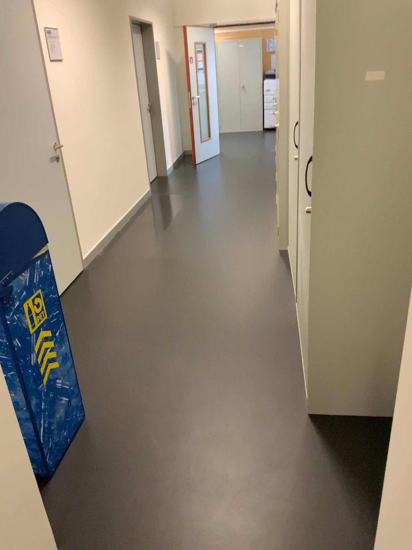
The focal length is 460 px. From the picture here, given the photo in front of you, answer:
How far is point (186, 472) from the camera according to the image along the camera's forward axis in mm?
1827

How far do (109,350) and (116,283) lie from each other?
3.07 ft

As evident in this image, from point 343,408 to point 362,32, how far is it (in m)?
1.52

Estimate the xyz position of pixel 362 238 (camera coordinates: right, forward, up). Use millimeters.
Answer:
(593, 1715, 115)

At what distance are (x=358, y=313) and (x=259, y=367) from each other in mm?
759

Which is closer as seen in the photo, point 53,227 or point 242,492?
point 242,492

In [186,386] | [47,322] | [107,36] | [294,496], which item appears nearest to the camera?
[294,496]

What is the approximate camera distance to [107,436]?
205 centimetres

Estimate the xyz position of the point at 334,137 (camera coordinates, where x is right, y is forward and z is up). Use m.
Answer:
(0.45, 1.59, 0.46)

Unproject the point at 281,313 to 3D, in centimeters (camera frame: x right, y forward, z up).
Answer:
(49, 295, -29)

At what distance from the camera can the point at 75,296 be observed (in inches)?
133

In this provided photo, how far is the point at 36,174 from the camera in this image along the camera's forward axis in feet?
9.88

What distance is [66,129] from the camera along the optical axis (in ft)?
11.4

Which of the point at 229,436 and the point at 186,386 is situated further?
the point at 186,386

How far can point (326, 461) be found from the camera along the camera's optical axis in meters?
1.83

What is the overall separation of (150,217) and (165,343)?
2.54m

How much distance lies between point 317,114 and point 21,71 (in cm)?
207

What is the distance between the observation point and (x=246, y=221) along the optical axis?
466 centimetres

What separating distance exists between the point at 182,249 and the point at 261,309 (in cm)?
129

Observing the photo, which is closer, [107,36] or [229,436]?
[229,436]

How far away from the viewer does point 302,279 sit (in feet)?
6.53

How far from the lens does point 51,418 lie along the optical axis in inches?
72.0

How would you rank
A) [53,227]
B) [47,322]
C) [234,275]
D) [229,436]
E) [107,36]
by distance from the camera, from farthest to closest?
1. [107,36]
2. [234,275]
3. [53,227]
4. [229,436]
5. [47,322]
